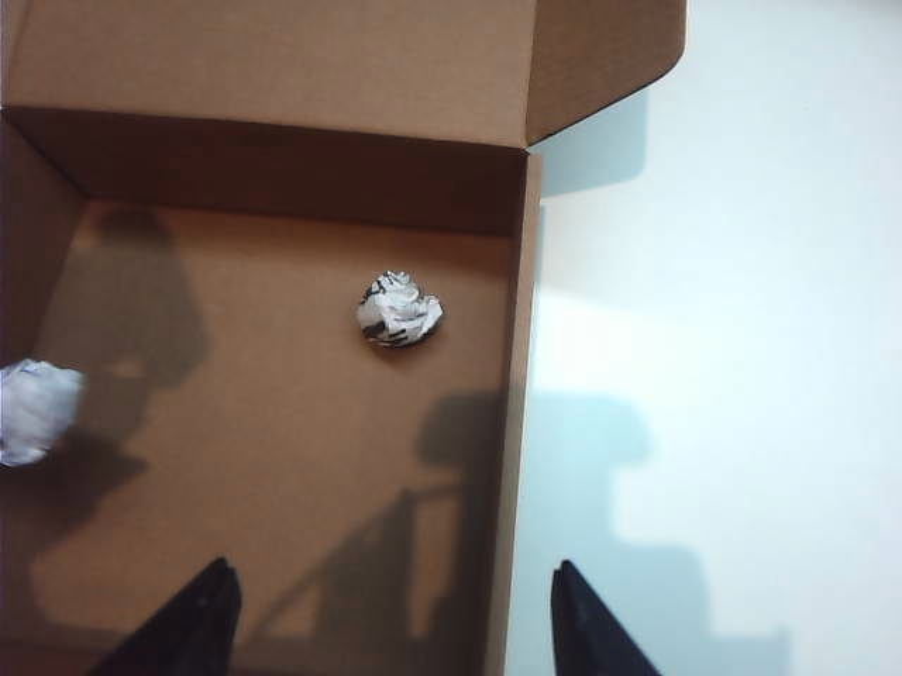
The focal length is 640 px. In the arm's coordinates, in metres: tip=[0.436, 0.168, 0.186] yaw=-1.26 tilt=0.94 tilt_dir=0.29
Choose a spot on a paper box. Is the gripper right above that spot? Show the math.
Paper box: at (220, 162)
Going straight down, the gripper lands at: (429, 594)
Gap right in the picture ≈ -0.087 m
Gap up in the picture ≈ 0.157 m
Picture right, in the arm's axes = (cos(yaw), sin(yaw)) = (cos(-1.26), sin(-1.26)) = (0.306, -0.952)
Picture up, in the arm's axes = (-sin(yaw), cos(yaw)) = (0.952, 0.306)
Move = gap right × picture right + gap up × picture up = -0.087 × (0.306, -0.952) + 0.157 × (0.952, 0.306) = (0.123, 0.131) m
Goal = tip + move = (0.436, 0.168) + (0.123, 0.131) = (0.559, 0.299) m
Length of the move = √(0.123² + 0.131²) = 0.180 m
Lined up (within 0.02 m)? 0.180 ≥ 0.02, so no
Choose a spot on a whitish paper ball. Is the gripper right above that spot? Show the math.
Whitish paper ball: at (396, 316)
Going straight down, the gripper lands at: (429, 594)
Gap right in the picture ≈ -0.015 m
Gap up in the picture ≈ 0.098 m
Picture right, in the arm's axes = (cos(yaw), sin(yaw)) = (cos(-1.26), sin(-1.26)) = (0.306, -0.952)
Picture up, in the arm's axes = (-sin(yaw), cos(yaw)) = (0.952, 0.306)
Move = gap right × picture right + gap up × picture up = -0.015 × (0.306, -0.952) + 0.098 × (0.952, 0.306) = (0.089, 0.044) m
Goal = tip + move = (0.436, 0.168) + (0.089, 0.044) = (0.525, 0.212) m
Length of the move = √(0.089² + 0.044²) = 0.099 m
Lined up (within 0.02 m)? 0.099 ≥ 0.02, so no
